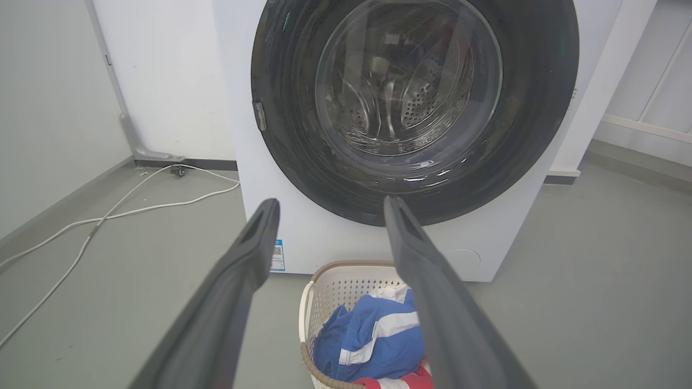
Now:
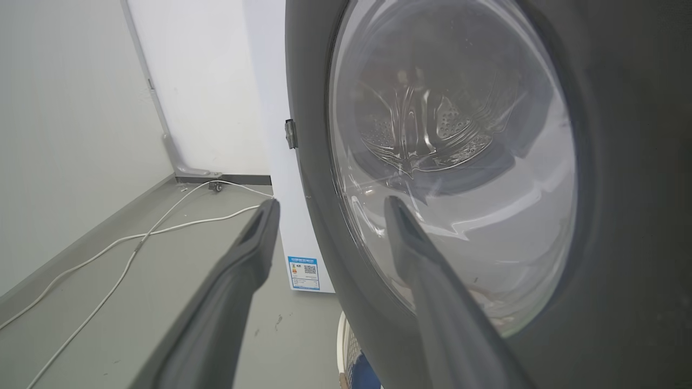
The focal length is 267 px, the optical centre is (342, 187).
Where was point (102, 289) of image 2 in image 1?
[54, 275]
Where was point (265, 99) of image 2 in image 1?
[232, 79]
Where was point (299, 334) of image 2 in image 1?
[263, 314]
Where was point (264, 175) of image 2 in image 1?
[229, 160]
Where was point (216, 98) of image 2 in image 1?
[180, 78]
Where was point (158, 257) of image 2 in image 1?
[115, 242]
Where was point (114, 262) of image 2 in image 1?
[66, 247]
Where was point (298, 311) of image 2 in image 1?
[263, 292]
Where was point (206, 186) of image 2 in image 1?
[168, 170]
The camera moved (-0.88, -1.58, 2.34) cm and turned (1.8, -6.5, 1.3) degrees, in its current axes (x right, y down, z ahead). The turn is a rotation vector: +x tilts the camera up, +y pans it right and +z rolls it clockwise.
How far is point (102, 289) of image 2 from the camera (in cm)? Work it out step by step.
Match in image 1: (54, 275)
Lens distortion: too large to triangulate
Depth ~ 73.0 cm
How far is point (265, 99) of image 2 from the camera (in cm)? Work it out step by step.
Match in image 1: (232, 79)
Lens distortion: small
With the camera's turn undone = (232, 79) rotated by (-1.8, 6.5, -1.3) degrees = (265, 95)
Shift in y = 95 - 99 = -4 px, too small to triangulate
Depth ~ 43.0 cm
